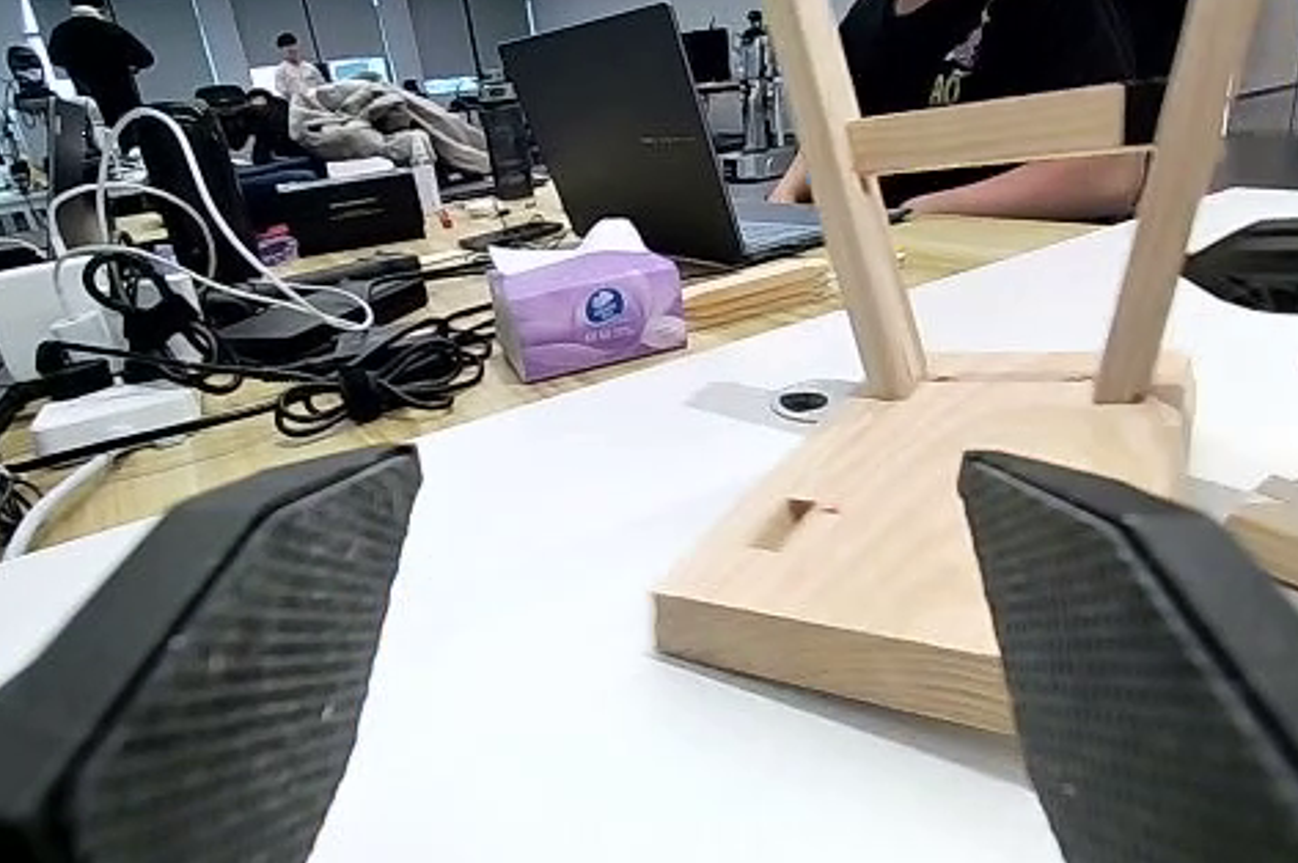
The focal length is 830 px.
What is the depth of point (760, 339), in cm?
61.6
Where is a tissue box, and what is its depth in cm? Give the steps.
Location: (576, 314)
Opposite edges: (500, 319), (680, 297)
Span in pixels = sqrt((680 - 500)^2 + (319 - 297)^2) = 181 px
Real span ≈ 12.7 cm
Depth = focal length * real span / span in pixels = 830 * 12.7 / 181 = 58.2 cm
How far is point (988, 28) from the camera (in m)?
1.041
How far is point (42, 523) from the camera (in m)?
0.446
